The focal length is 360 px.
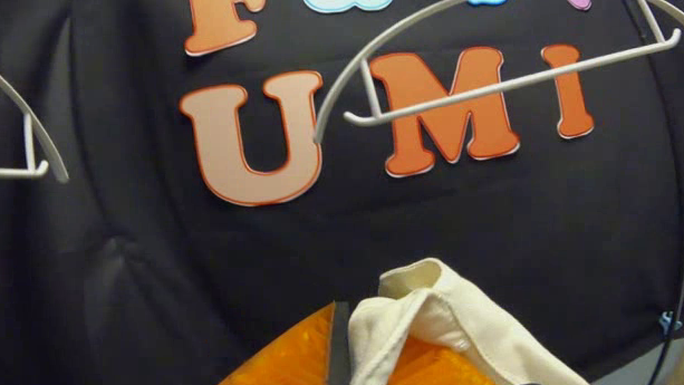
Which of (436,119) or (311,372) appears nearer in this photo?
(311,372)

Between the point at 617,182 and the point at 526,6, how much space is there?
28.69 inches

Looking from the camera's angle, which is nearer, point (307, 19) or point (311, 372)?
point (311, 372)

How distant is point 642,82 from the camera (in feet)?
2.995

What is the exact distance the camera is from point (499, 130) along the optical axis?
2.930ft

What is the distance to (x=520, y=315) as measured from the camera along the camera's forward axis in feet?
3.197

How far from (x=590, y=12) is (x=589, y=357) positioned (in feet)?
4.863

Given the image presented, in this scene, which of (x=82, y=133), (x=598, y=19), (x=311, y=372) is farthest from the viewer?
(x=598, y=19)

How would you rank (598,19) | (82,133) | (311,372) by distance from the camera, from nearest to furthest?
(311,372) < (82,133) < (598,19)

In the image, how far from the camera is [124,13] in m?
0.771

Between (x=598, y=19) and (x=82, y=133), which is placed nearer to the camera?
(x=82, y=133)

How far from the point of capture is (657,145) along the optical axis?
94.3 centimetres

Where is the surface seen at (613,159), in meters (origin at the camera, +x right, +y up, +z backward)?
(0.894, 0.085, -0.932)

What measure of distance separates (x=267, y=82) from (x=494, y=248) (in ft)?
2.621

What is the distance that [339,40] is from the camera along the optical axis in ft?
2.745

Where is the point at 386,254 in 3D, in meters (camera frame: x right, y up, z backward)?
(0.116, -0.190, -0.928)

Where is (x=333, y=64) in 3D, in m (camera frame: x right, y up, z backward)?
(-0.024, 0.363, -0.841)

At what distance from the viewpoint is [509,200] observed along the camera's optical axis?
3.034ft

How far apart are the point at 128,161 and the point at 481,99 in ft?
3.149

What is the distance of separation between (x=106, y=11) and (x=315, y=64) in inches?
26.74

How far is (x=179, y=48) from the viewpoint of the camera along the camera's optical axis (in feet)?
2.616

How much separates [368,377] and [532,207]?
99.4 cm

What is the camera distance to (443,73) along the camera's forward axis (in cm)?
86.5
